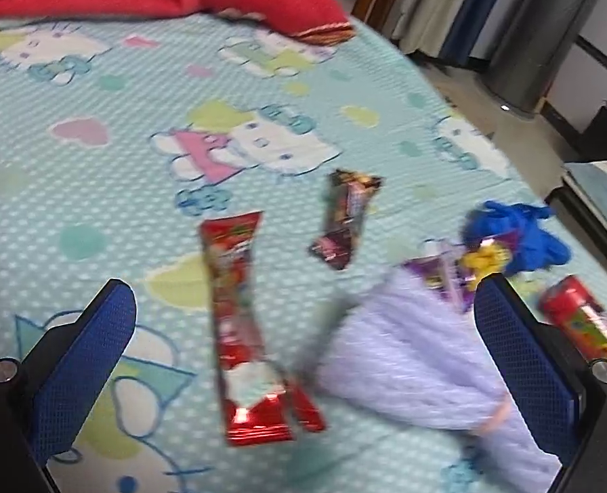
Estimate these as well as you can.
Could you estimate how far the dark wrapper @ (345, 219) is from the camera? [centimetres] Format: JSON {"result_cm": 22.6}
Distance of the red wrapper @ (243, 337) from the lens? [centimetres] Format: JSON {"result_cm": 16.6}
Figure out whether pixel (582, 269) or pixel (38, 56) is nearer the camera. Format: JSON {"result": "pixel (38, 56)"}
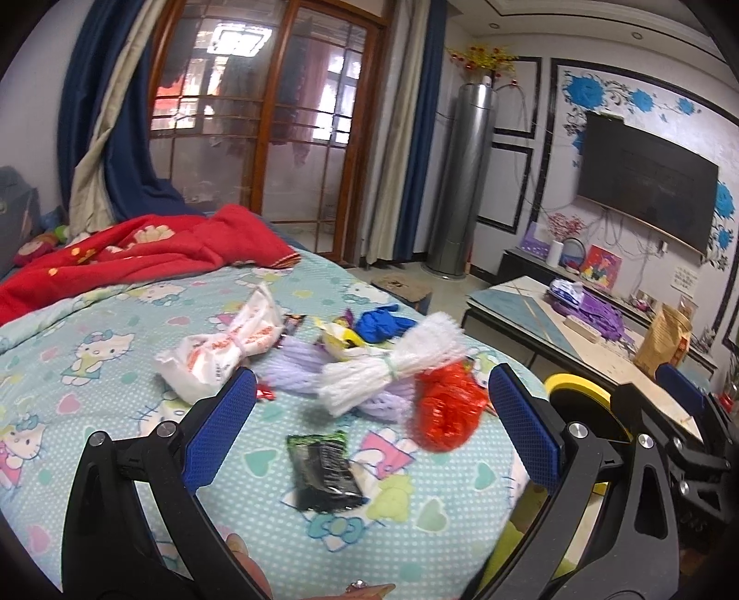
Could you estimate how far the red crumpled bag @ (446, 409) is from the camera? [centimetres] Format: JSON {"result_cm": 22.4}
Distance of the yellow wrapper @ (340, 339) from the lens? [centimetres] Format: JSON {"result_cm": 27.9}
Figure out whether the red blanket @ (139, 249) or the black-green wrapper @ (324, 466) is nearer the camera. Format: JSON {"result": "black-green wrapper"}
